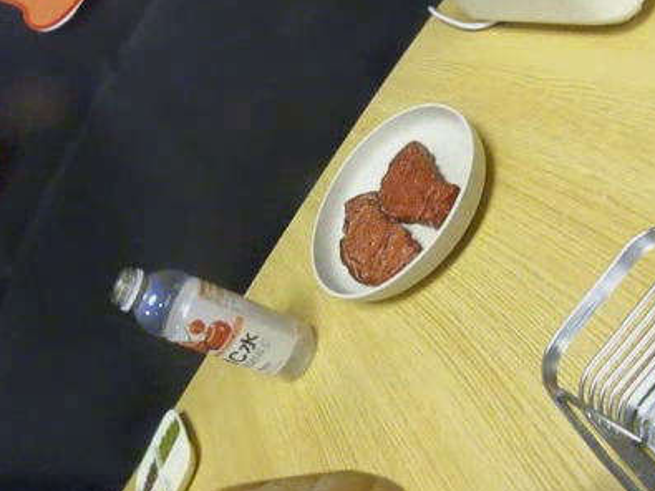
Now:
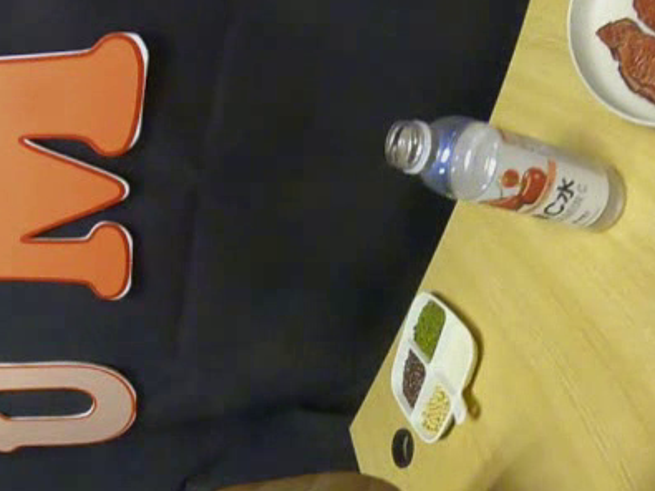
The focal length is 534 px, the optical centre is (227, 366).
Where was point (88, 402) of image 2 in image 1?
out of view
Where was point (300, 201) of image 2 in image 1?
[83, 309]
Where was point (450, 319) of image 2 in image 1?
[182, 435]
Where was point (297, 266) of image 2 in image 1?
[70, 362]
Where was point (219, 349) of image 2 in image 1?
out of view
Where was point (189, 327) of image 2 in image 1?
out of view
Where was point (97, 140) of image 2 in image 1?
out of view
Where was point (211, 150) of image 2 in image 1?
[22, 250]
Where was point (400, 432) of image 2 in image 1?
out of view
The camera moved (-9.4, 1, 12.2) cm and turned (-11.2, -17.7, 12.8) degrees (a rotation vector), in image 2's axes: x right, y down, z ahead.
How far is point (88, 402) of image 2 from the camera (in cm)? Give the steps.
Same point in image 1: out of view, so can't triangulate
Depth: about 82.4 cm
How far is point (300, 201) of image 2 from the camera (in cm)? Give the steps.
Same point in image 1: (83, 309)
Lens distortion: too large to triangulate
Depth: about 59.8 cm
